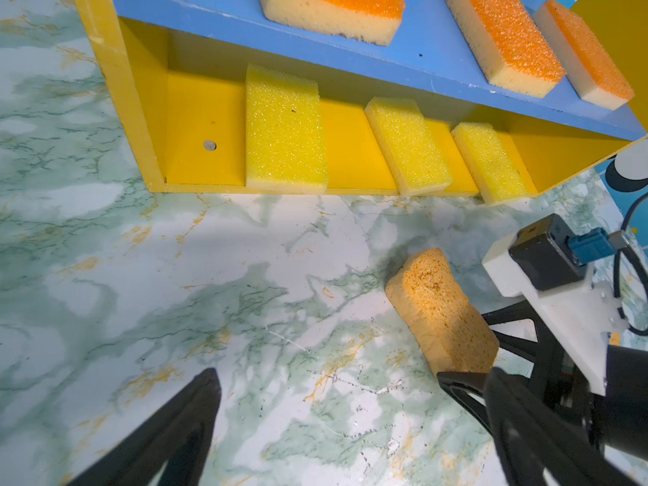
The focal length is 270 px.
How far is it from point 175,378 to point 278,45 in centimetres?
19.6

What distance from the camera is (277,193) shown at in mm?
250

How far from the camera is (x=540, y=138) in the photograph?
1.274 ft

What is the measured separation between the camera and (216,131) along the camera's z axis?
0.245 m

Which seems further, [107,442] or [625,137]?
[625,137]

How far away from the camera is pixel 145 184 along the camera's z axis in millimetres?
222

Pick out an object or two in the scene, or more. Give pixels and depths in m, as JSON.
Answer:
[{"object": "held sponge", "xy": [437, 307], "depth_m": 0.236}]

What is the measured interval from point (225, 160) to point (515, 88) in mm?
237

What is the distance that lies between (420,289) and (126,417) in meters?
0.219

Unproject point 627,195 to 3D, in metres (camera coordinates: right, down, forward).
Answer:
(0.667, -0.097, 0.536)

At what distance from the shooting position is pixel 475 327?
0.791 ft

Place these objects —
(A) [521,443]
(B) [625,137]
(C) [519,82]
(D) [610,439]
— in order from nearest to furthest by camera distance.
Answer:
(A) [521,443] < (D) [610,439] < (C) [519,82] < (B) [625,137]

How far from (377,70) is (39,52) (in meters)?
0.269

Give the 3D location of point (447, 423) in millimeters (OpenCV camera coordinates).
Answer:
(110, 148, 239)

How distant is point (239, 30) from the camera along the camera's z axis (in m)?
0.122

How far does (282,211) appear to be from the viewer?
0.253 metres

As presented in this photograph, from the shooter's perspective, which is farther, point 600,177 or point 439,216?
point 600,177

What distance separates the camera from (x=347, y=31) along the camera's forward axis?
13.5 cm
